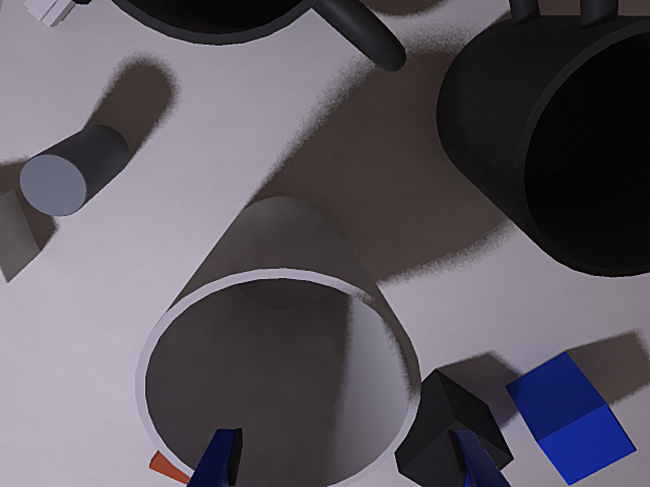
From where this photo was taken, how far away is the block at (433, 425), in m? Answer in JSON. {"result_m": 0.271}
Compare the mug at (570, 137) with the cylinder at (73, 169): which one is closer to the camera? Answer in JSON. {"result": "cylinder"}
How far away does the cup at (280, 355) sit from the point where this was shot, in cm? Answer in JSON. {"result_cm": 24.5}
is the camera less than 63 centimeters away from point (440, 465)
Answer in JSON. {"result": true}
